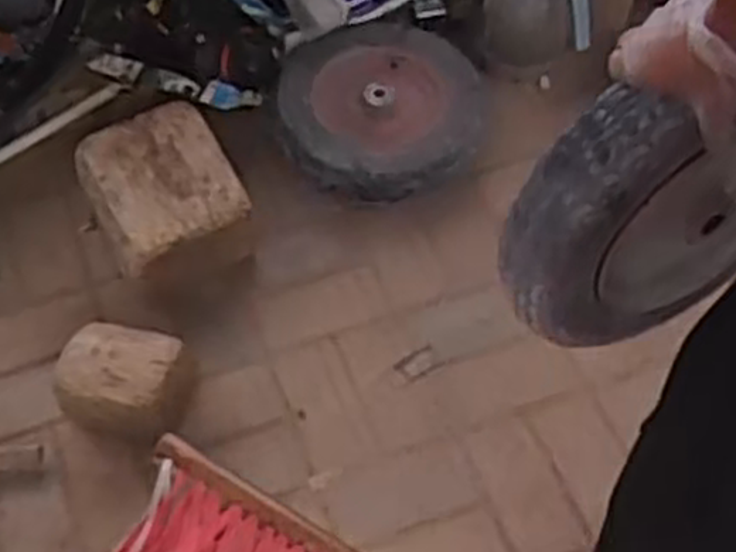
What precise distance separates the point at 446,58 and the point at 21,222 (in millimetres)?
691

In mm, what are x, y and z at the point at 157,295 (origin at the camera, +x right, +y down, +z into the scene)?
(-279, 25, 1432)

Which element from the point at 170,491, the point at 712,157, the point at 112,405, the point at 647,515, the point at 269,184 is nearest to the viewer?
the point at 647,515

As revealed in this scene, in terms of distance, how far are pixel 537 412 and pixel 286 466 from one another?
1.084ft

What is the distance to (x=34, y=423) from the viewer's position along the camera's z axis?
4.597 ft

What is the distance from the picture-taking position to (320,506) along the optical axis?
1.36 metres

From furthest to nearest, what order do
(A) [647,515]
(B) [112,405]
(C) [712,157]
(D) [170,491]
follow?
(B) [112,405], (D) [170,491], (C) [712,157], (A) [647,515]

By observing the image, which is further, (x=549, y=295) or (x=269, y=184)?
(x=269, y=184)

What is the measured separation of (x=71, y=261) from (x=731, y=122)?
1171 millimetres

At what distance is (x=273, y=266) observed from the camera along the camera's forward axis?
148.5 centimetres

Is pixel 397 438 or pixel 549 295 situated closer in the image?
pixel 549 295

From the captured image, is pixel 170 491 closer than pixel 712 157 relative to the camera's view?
No

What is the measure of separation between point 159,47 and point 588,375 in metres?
0.78

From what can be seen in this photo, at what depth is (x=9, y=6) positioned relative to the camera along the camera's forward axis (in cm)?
163.8

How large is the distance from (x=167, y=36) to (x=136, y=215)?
12.59 inches

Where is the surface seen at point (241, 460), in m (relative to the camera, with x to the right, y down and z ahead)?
(-0.159, 0.231, 1.371)

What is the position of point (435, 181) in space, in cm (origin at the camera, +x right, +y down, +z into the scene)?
(9.6, -13.6, 156.2)

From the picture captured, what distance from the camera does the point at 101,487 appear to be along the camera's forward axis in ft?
4.37

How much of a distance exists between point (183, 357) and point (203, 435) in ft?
0.34

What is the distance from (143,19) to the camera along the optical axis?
1.53 meters

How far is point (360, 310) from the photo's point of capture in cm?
149.1

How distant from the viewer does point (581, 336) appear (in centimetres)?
93.7

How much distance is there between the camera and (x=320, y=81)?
1634 mm
